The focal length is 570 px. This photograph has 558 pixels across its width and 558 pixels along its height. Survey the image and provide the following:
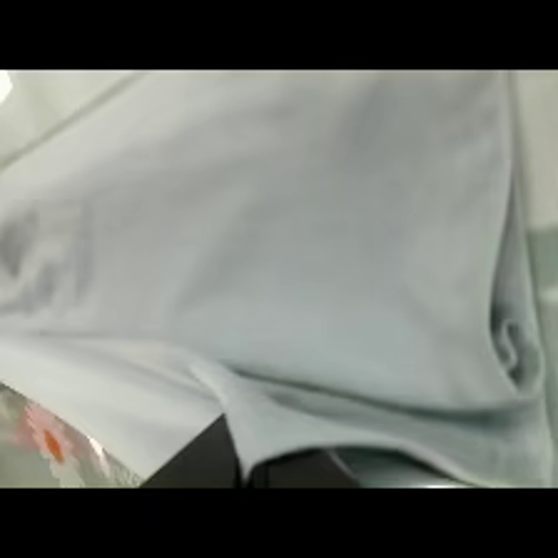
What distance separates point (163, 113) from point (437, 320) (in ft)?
0.55

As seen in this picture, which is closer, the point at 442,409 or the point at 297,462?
the point at 297,462

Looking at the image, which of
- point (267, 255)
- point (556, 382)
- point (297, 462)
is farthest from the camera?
point (267, 255)

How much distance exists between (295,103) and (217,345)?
0.440 ft

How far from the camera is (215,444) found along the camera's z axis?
15.6 centimetres

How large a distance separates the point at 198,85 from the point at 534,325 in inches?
6.95

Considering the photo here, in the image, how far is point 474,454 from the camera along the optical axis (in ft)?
0.74

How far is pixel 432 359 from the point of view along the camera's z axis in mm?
230

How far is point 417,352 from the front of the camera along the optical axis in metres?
0.23

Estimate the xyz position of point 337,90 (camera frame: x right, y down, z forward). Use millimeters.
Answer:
(36, -83, 217)

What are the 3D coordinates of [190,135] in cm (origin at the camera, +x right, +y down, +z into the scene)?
(-2.6, -8.6, 28.2)

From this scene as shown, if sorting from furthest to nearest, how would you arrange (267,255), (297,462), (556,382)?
(267,255)
(556,382)
(297,462)

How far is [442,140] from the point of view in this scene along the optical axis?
0.653 ft

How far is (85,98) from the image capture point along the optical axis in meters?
0.33

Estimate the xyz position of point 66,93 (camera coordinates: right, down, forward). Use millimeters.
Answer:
(-107, -132, 348)

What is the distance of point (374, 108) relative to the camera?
0.690ft

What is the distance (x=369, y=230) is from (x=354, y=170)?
25 millimetres

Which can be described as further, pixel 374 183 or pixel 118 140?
pixel 118 140

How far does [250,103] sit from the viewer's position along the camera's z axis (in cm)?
24.9

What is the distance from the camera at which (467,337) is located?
0.22 meters

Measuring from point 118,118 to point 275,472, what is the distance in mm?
239
